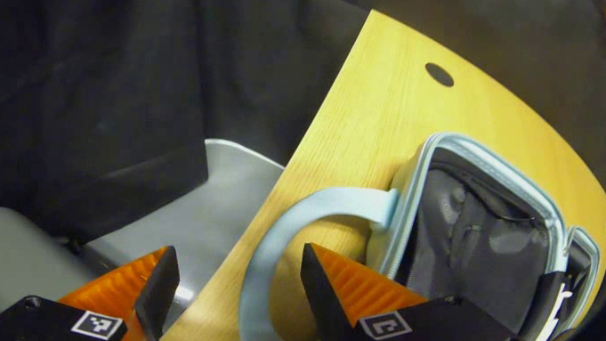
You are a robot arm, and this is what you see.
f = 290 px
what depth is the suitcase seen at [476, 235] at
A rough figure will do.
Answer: about 21 centimeters
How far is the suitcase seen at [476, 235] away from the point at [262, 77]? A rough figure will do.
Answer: about 65 centimeters
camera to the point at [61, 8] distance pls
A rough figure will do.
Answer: about 25 centimeters
